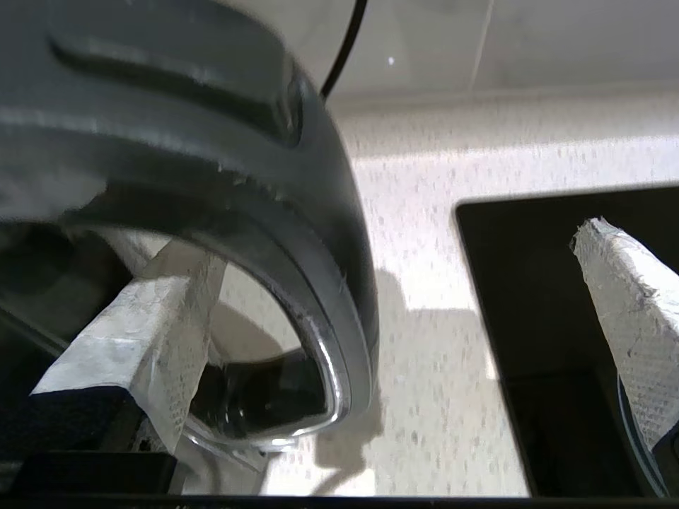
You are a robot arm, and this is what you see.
(1) Point (531, 78) — depth?
(A) 33.7 centimeters (B) 102.1 centimeters (C) 58.7 centimeters
Solution: (A) 33.7 centimeters
(2) depth of point (428, 389)
(A) 121.7 centimeters (B) 259.5 centimeters (C) 57.1 centimeters (D) 26.8 centimeters
Solution: (D) 26.8 centimeters
(3) Along the camera's viewing axis, how much farther is point (175, 326) than point (32, 466)?
(A) 1.6 centimeters (B) 2.7 centimeters
Solution: (B) 2.7 centimeters
(4) Camera distance of point (557, 167)?
(A) 20.6 centimeters (B) 11.9 centimeters (C) 6.9 centimeters (D) 35.6 centimeters
Solution: (D) 35.6 centimeters
(5) Estimate how far from the lens point (426, 314) is.
(A) 29.3 centimeters (B) 50.9 centimeters
Solution: (A) 29.3 centimeters
(6) What's the distance between point (557, 167) and point (88, 392)?
(A) 17.7 centimeters (B) 52.2 centimeters (C) 36.4 centimeters (D) 25.4 centimeters
Solution: (C) 36.4 centimeters
(7) What's the z-distance of point (88, 392) from the camera?
(A) 7.8 centimeters (B) 4.2 centimeters
Solution: (A) 7.8 centimeters
